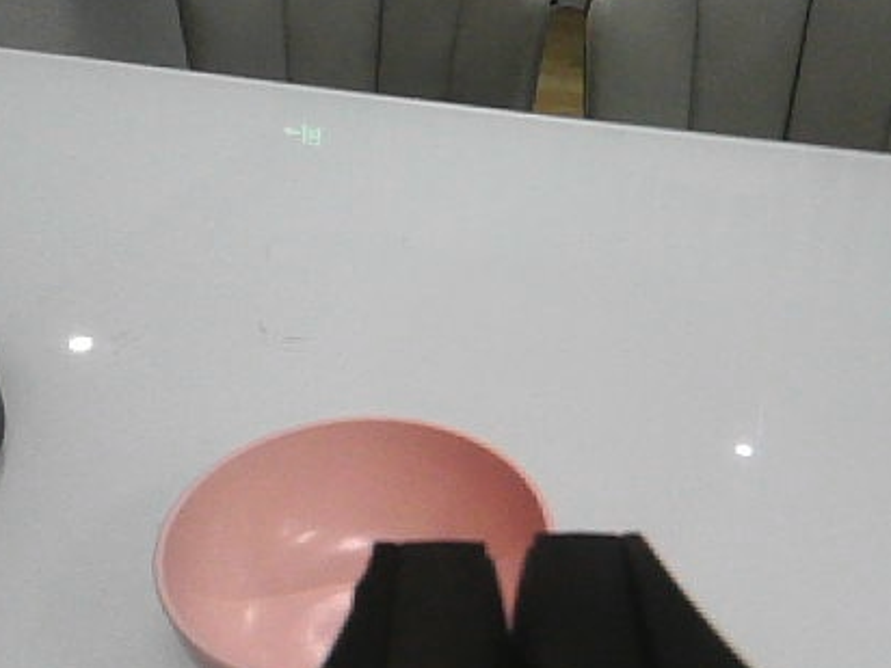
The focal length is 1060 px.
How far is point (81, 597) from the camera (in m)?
0.417
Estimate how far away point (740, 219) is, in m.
0.714
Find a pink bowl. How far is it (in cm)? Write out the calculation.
Pixel: (262, 552)
Opposite edges: (175, 624), (508, 463)
Span in pixels = √((508 − 175)² + (624 − 463)²) = 370 px
Real span ≈ 13.2 cm
Distance from the camera = focal length × real span / span in pixels = 1060 × 13.2 / 370 = 37.8 cm
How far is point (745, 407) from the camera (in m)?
0.534
